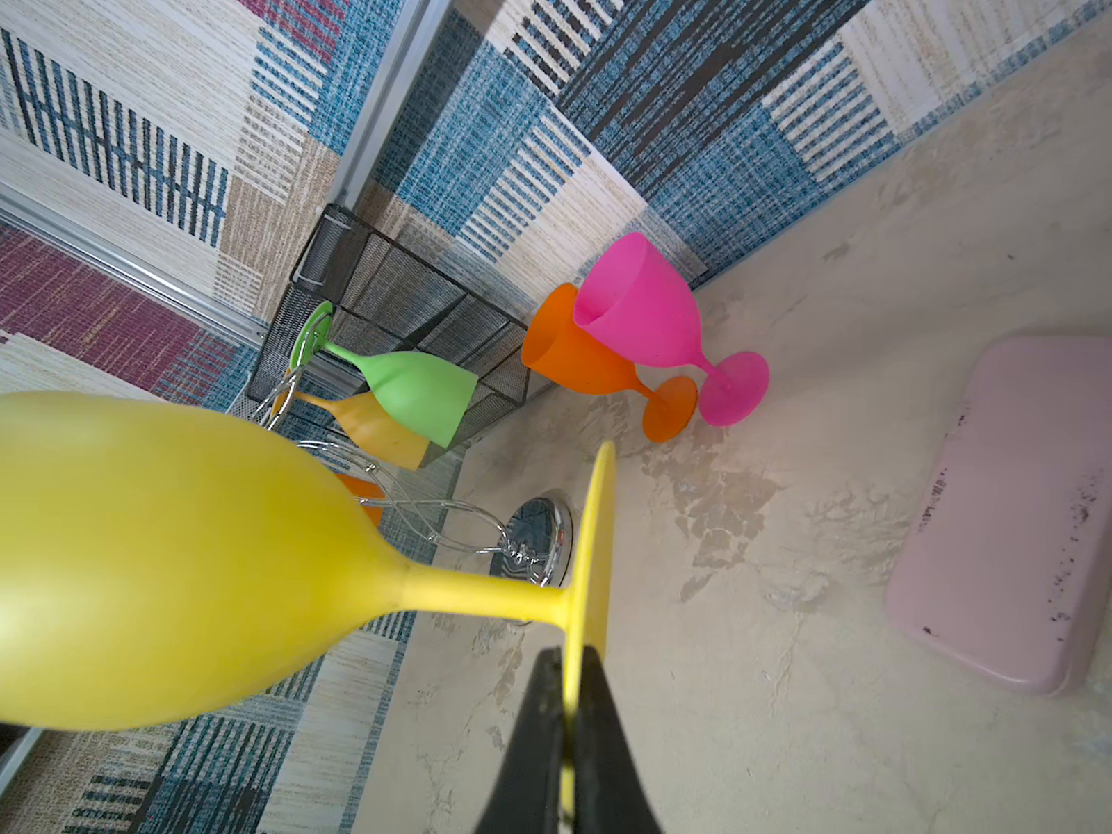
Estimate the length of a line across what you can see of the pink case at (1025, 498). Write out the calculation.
Real size: about 16.5 cm
Endpoints: (974, 669), (1075, 337)
Apparent size = sqrt((1075 - 974)^2 + (669 - 337)^2) = 347 px
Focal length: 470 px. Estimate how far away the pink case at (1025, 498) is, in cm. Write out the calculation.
Depth = focal length * real size / apparent size = 470 * 16.5 / 347 = 22.3 cm
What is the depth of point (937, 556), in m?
0.244
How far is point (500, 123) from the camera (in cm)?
50.0
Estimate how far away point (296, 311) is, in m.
0.523
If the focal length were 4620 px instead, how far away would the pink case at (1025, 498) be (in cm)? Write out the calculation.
Depth = focal length * real size / apparent size = 4620 * 16.5 / 347 = 219.7 cm
